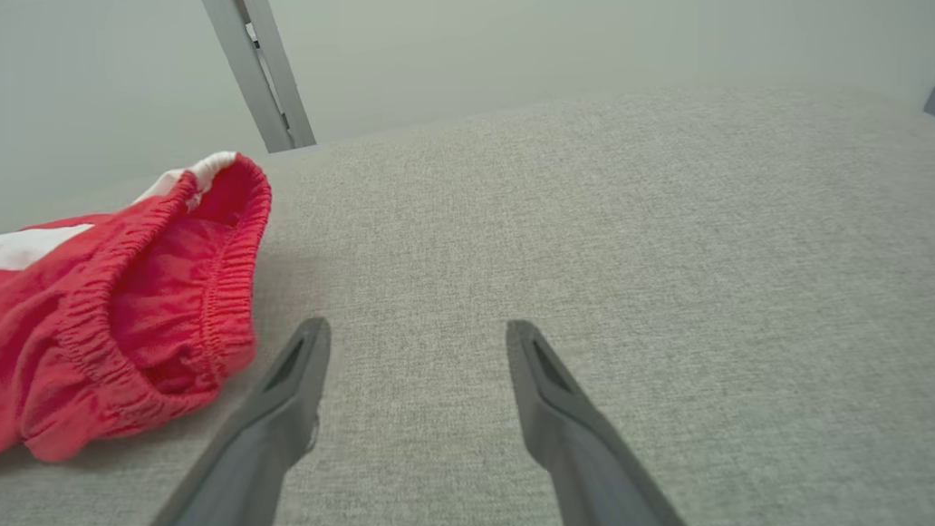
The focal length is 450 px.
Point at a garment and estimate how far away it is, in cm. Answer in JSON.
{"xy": [68, 342], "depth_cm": 14.0}
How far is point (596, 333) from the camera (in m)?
0.169
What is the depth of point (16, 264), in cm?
20.0
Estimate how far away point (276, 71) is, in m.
0.602
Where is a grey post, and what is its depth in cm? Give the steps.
Position in the image: (252, 55)
Edge pixels: (230, 66), (282, 45)
Size in pixels = sqrt((282 - 230)**2 + (66 - 45)**2) = 56 px
True size ~ 7.8 cm
Depth = focal length * true size / size in pixels = 450 * 7.8 / 56 = 62.7 cm
